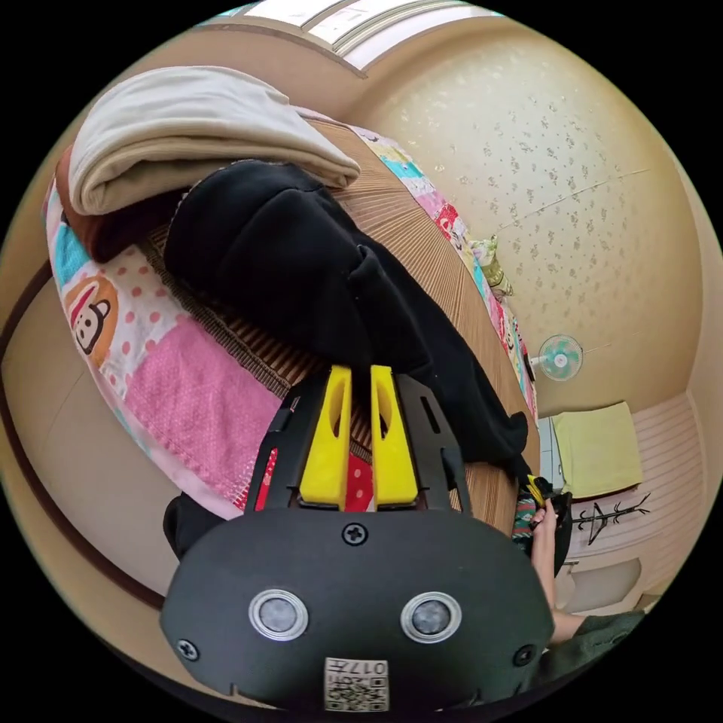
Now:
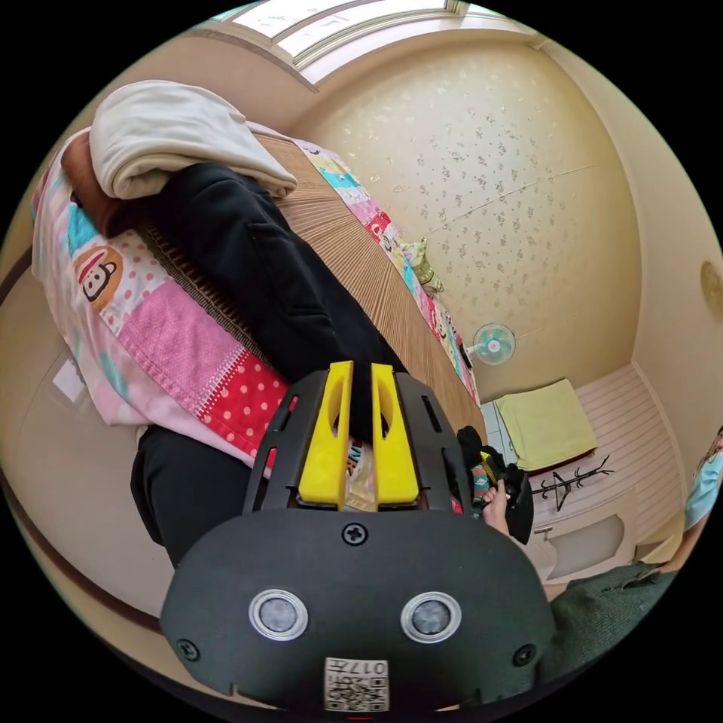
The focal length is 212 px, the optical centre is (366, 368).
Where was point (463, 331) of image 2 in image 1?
[529, 340]
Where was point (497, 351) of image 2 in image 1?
[563, 366]
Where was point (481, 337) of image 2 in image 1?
[548, 349]
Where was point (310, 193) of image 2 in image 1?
[374, 183]
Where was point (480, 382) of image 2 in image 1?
[541, 397]
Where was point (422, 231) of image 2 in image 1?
[492, 227]
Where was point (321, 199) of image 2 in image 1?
[386, 191]
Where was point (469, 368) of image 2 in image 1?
[532, 382]
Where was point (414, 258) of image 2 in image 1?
[484, 257]
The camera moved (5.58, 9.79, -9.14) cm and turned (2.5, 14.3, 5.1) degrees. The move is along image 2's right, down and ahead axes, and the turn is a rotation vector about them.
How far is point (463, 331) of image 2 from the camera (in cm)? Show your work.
Same point in image 1: (529, 340)
Lens distortion: too large to triangulate
Depth by eye ≈ 256.0 cm
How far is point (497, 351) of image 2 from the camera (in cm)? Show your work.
Same point in image 1: (563, 366)
Lens distortion: too large to triangulate
Depth by eye ≈ 215.5 cm
